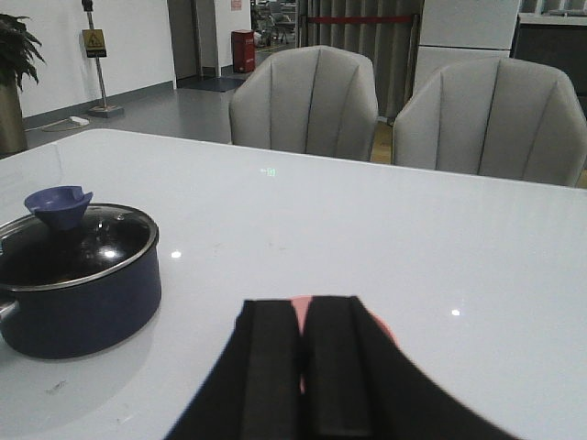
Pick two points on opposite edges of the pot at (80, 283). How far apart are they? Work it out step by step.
Real span: about 16.7 cm
Opposite edges: (80, 188), (80, 355)
Apparent span = 355 - 188 = 167 px
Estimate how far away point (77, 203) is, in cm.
44.8
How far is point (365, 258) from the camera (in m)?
0.612
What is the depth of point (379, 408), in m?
0.076
